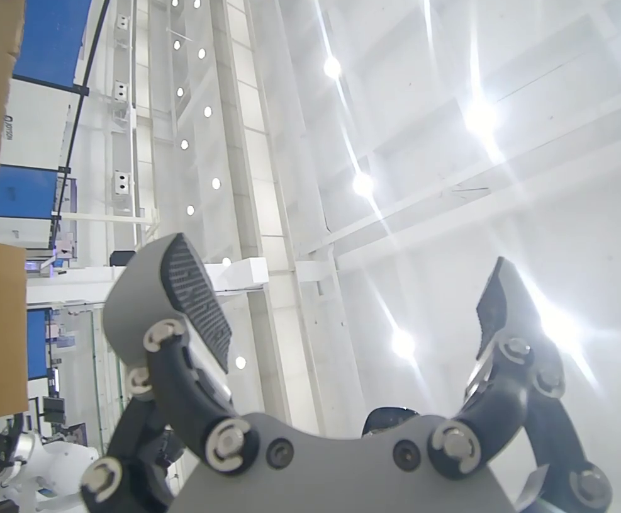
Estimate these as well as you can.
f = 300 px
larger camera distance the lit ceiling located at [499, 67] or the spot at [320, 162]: The spot at [320, 162].
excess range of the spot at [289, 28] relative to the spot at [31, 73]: 10ft.
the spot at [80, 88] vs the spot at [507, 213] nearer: The spot at [80, 88].
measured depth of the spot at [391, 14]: 13ft.
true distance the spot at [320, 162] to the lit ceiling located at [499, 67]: 10ft.
